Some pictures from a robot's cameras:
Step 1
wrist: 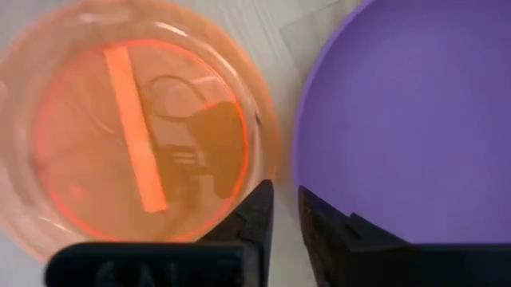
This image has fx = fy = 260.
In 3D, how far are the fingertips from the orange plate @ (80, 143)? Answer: ~4.9in
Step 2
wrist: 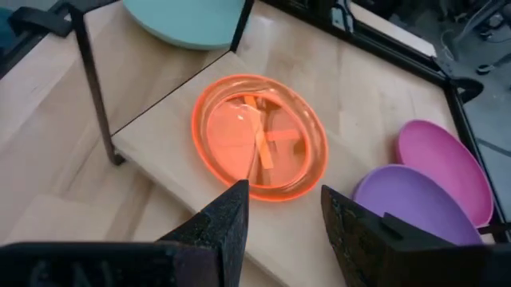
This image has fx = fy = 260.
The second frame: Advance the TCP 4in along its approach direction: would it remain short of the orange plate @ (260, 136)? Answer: Yes
